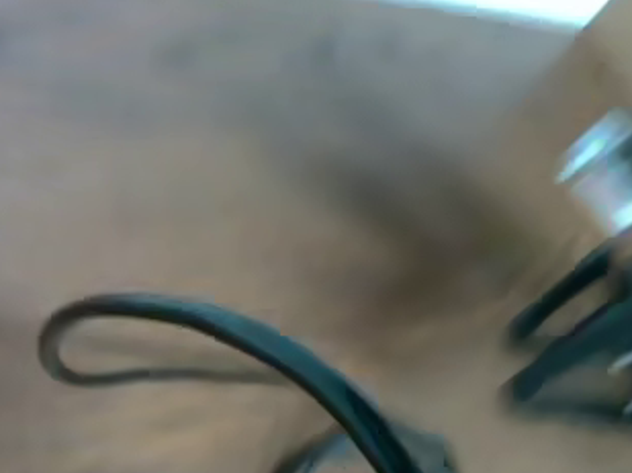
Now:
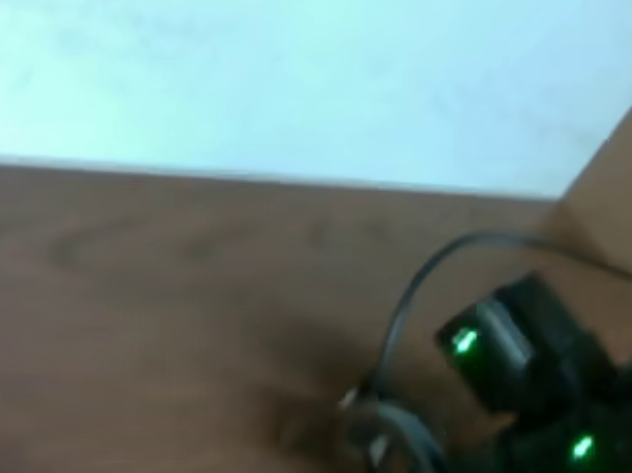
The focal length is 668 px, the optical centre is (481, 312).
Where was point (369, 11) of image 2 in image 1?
out of view
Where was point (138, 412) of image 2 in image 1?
[125, 281]
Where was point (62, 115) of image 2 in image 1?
out of view
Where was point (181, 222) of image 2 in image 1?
[153, 21]
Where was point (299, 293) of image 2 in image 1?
[311, 127]
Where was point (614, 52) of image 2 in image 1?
out of view
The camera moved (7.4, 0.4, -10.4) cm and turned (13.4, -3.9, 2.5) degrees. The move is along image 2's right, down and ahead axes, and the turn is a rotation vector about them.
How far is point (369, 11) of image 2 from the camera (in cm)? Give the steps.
Same point in image 1: out of view, so can't triangulate
Estimated depth ≈ 61.8 cm
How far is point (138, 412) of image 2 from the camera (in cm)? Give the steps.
Same point in image 1: (125, 281)
Lens distortion: small
Without the rotation = (125, 281) rotated by (-13.4, 3.9, -2.5) degrees = (178, 452)
Shift in x = 178 − 138 = 40 px
Pixels from centre = 178 − 481 = -303 px
Depth = (focal length × move right − pixels from centre × move ahead) ÷ shift = (668 × 7.4 − (-303) × (-10.4)) ÷ 40 = (4943.2 − 3151.2) ÷ 40 = 1792 ÷ 40 = 44.8 cm
